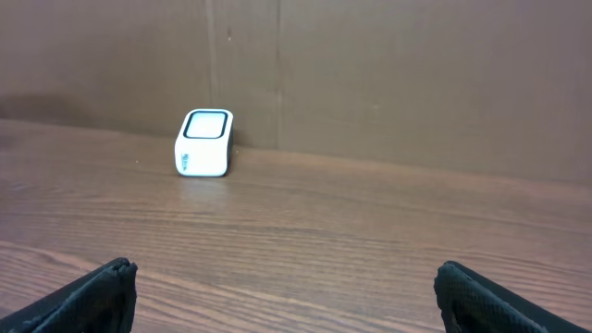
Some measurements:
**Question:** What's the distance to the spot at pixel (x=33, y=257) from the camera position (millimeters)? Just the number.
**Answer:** 345

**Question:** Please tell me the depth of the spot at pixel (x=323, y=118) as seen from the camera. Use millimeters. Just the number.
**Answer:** 610

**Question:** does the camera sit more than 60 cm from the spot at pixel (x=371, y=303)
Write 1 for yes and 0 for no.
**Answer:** 0

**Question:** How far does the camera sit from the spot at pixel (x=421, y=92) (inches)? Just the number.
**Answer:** 21.7

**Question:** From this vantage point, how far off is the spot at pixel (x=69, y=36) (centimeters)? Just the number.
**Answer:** 65.7

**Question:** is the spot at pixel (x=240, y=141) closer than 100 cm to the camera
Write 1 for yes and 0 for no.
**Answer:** 1

